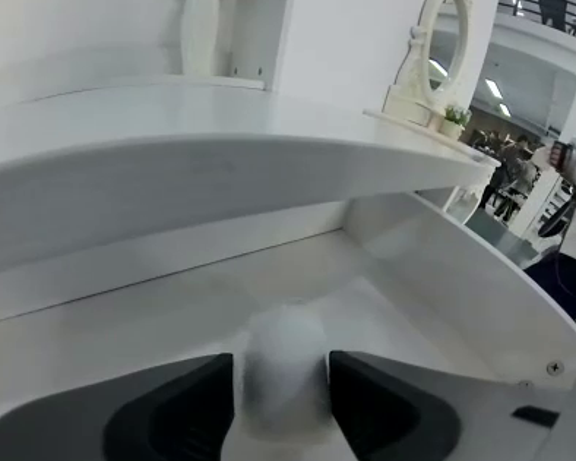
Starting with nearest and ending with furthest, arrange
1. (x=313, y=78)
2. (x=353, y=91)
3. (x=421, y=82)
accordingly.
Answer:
(x=313, y=78) < (x=353, y=91) < (x=421, y=82)

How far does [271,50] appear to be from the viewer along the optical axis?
35.1 centimetres

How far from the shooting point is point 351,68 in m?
0.71

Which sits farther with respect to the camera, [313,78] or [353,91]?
[353,91]

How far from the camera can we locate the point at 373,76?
78.4 centimetres

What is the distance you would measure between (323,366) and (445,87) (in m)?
1.59

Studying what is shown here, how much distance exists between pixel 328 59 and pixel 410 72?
47.8cm

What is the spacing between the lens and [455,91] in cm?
107.3

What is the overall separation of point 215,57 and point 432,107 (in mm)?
945

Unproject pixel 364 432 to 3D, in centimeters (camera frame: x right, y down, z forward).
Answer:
(2.8, 7.1, 5.8)

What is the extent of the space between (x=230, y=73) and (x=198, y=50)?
14.2 cm

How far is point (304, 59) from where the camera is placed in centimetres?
60.2

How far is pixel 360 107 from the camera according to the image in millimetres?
845

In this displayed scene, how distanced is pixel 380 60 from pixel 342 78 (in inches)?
9.00

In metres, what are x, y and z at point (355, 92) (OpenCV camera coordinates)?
(0.267, -0.544, 0.789)

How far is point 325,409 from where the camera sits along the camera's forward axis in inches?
3.04

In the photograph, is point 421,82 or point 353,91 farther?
point 421,82

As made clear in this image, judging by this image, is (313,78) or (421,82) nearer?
(313,78)

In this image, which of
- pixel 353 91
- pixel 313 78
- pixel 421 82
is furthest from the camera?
pixel 421 82

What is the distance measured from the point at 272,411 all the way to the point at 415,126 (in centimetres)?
97.5

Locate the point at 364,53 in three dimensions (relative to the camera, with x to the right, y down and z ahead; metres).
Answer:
(0.287, -0.667, 0.697)

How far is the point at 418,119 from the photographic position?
2.796ft

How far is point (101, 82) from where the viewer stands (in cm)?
24.5
